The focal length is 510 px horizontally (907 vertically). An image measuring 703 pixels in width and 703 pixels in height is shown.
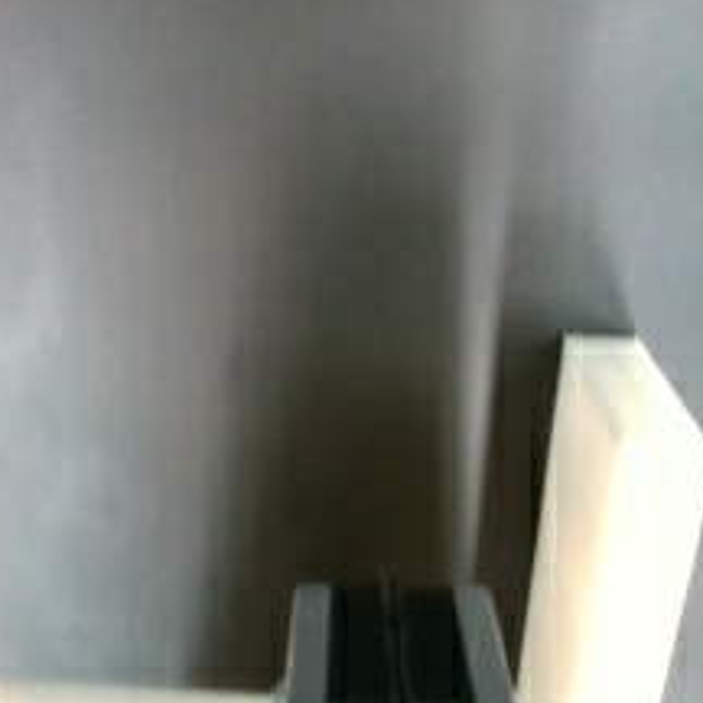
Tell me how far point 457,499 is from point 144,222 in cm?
9.2

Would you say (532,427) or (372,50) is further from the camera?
(532,427)

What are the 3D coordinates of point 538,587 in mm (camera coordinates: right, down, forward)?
(54, 38, 149)

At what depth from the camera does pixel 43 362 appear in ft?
0.427

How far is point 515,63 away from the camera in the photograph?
4.61 inches

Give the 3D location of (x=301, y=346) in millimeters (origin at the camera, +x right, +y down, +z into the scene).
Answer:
(-13, -1, 132)

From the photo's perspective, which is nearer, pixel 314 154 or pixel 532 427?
pixel 314 154

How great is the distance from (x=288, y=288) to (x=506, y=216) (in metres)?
0.055

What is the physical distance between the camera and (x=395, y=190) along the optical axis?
0.404ft

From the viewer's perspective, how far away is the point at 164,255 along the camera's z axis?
125mm

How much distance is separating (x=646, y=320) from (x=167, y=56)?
124 mm

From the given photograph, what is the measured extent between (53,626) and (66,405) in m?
0.044

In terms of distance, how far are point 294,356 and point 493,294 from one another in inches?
2.04

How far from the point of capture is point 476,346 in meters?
0.135

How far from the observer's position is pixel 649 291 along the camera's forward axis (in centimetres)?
13.3

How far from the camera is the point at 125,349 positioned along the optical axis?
130mm

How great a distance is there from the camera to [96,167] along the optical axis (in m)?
0.119

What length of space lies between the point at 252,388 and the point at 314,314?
0.020m

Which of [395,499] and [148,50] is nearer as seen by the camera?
[148,50]

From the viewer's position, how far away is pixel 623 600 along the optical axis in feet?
0.392

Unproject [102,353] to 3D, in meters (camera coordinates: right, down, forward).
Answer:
(-0.063, 0.000, 0.130)
